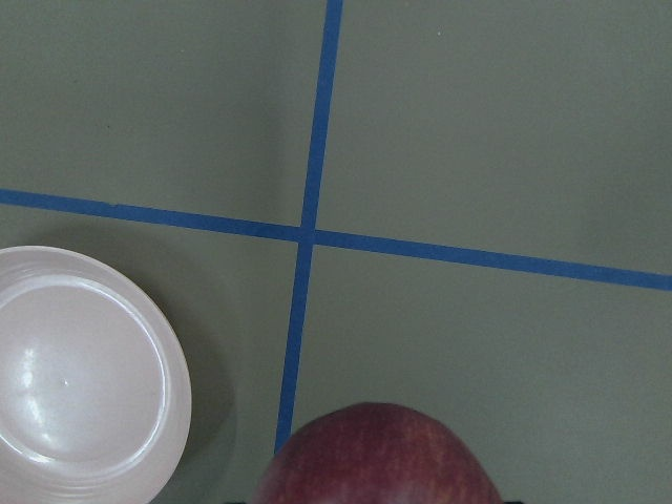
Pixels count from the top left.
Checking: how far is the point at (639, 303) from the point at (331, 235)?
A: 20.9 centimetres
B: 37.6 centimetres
A
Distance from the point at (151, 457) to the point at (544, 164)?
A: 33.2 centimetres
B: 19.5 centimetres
A
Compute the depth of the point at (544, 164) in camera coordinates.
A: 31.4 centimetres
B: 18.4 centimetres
A
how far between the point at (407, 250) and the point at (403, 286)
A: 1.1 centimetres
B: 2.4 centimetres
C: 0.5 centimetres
B
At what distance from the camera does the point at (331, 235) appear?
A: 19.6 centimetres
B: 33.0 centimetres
B
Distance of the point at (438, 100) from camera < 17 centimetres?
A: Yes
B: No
B
